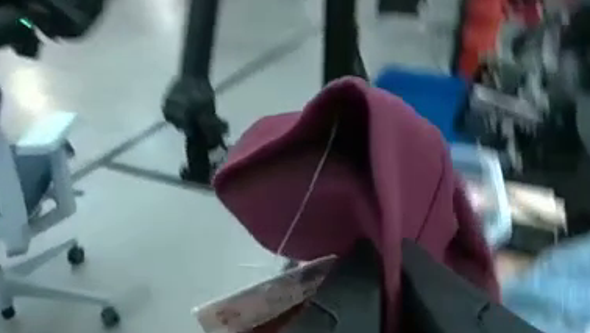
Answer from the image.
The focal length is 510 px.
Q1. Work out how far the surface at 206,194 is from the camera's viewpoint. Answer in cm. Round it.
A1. 245

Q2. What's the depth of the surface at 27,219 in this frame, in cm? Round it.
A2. 138

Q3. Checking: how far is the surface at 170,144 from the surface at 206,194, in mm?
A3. 581

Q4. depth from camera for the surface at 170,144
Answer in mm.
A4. 2891

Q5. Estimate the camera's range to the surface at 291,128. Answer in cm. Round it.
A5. 10

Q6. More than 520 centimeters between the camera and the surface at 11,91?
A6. nope

